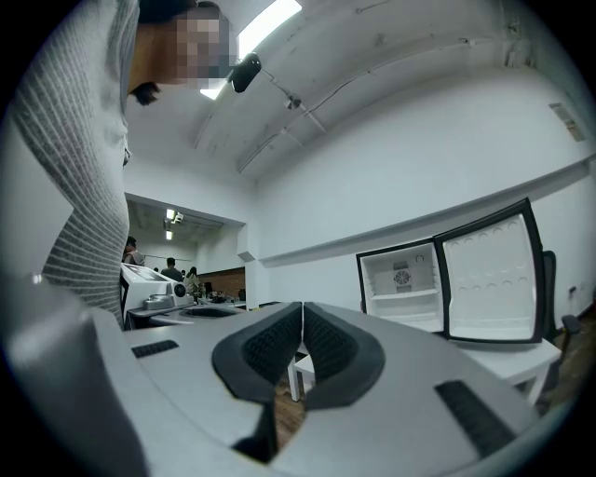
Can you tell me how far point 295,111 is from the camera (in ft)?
5.393

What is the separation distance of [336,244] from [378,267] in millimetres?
792

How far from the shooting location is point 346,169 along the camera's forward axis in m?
1.569

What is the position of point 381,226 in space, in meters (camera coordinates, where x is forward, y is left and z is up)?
(1.224, -0.765, 0.036)

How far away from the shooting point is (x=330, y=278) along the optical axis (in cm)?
159.4

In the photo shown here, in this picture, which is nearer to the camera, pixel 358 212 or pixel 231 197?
pixel 358 212

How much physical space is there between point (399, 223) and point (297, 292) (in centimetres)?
151.8

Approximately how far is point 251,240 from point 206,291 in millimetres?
1881

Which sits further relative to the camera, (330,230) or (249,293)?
(249,293)

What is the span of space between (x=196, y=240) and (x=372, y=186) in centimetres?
675.1

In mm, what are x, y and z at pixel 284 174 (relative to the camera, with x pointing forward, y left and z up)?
(2362, 287, 988)

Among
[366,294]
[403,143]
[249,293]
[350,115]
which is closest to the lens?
[366,294]

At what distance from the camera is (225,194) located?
2.336 m

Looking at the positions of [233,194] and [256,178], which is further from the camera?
[256,178]

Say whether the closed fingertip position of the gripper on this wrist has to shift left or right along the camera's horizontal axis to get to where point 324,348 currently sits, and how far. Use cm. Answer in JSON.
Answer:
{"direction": "right", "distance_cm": 2.1}

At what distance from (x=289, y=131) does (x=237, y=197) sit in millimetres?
1489

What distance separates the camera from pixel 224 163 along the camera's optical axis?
8.114 ft

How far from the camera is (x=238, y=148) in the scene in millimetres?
2359

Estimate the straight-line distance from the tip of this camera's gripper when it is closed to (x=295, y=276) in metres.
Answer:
1.928

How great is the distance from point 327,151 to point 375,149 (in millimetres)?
697

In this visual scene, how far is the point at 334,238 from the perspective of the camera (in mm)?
1524

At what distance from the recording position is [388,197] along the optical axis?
1212mm

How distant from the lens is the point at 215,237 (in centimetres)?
427.2

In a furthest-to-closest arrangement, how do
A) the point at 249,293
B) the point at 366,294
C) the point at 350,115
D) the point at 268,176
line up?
the point at 268,176, the point at 249,293, the point at 350,115, the point at 366,294

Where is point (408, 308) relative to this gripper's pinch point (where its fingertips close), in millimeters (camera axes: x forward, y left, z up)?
(545, -649, -414)

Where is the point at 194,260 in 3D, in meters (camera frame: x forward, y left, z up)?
(5.121, 4.590, -1.281)

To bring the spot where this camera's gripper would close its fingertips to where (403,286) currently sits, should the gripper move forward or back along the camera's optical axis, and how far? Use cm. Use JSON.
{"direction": "forward", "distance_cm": 60.6}
